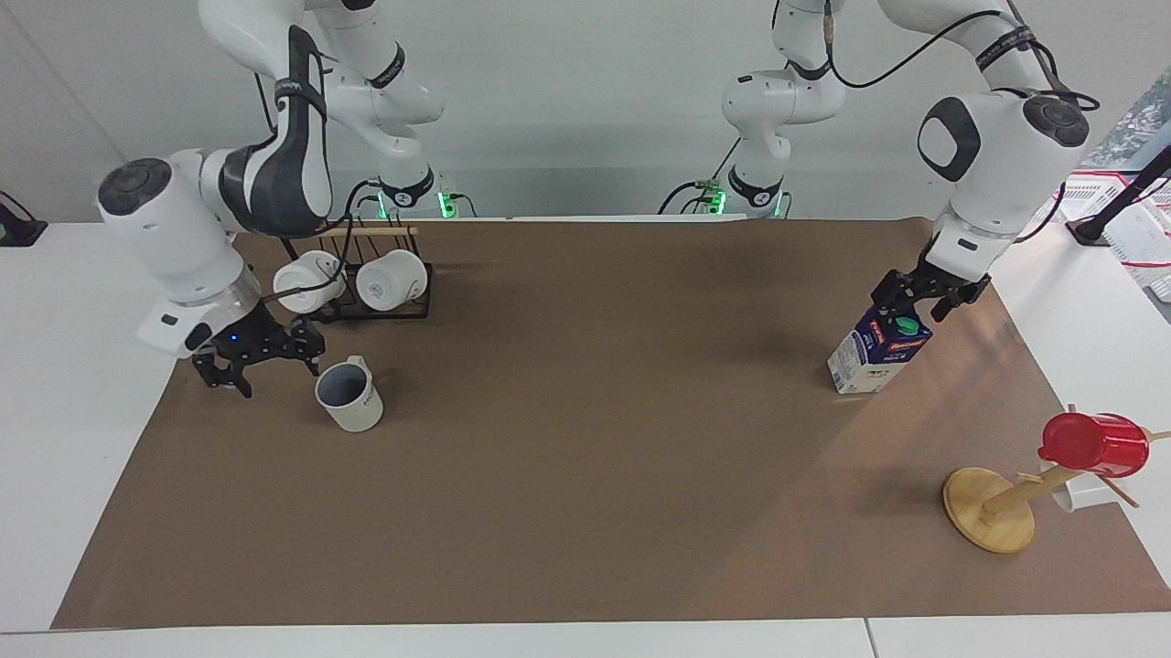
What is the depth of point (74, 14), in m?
1.421
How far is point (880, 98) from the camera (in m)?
1.733
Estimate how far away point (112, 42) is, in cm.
148.3
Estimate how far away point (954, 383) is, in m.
1.023
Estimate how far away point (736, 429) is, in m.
0.963
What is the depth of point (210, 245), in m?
0.590
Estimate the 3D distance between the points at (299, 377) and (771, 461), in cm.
83.1
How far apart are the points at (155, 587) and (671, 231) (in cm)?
108.5
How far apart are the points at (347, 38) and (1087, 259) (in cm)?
156.2
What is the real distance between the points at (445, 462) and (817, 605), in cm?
59.5
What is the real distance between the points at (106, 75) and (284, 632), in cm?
164.4
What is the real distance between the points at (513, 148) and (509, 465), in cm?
122.1
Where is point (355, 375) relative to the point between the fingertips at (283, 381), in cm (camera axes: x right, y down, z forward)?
5.5, 0.1, 12.0
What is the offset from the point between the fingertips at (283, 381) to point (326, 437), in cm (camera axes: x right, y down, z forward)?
0.2, 10.5, 12.9
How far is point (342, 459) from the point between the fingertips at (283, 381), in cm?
17.8
